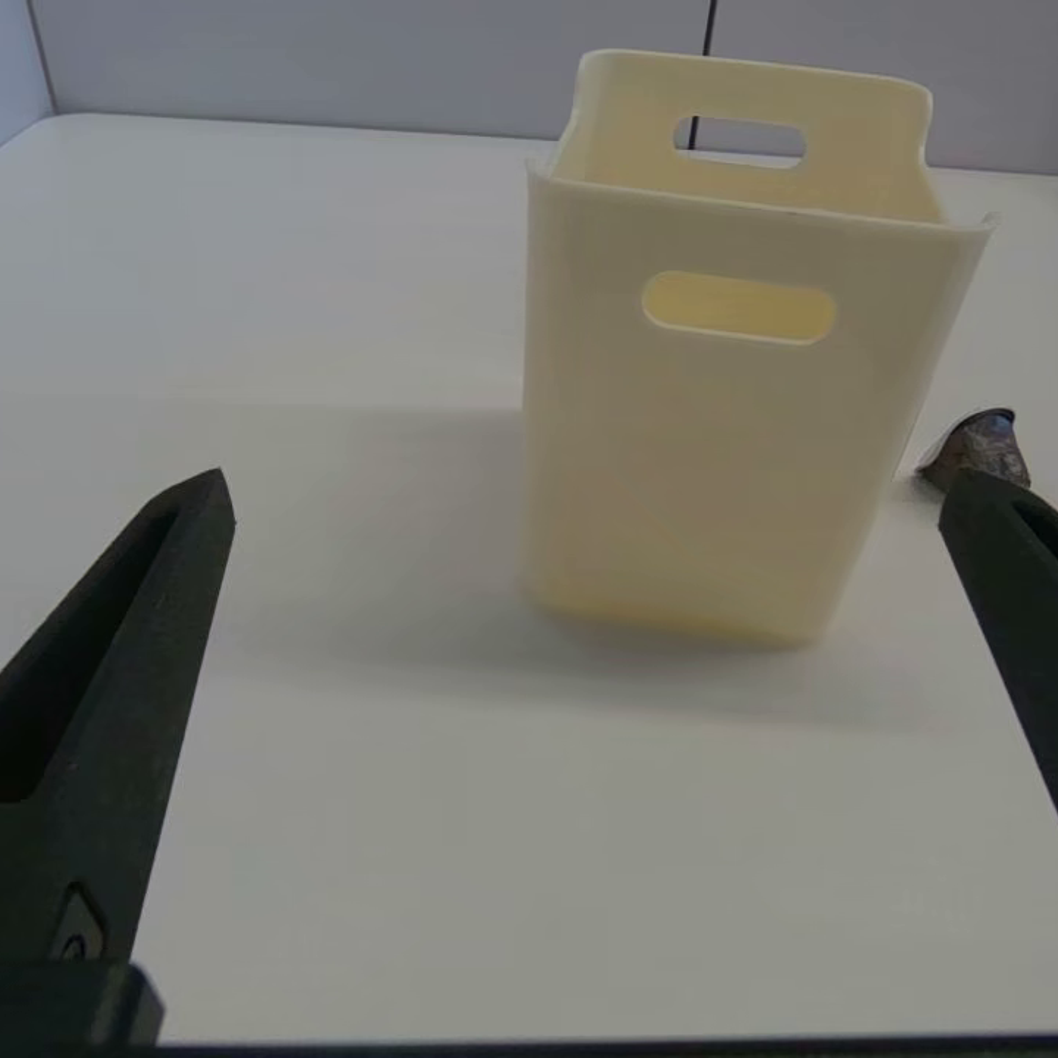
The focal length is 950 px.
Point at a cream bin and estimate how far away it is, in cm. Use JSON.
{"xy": [742, 441], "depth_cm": 22.7}
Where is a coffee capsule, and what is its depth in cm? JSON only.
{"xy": [980, 448], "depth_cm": 30.9}
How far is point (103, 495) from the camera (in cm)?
30.3
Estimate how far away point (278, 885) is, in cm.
20.2
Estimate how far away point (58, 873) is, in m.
0.069
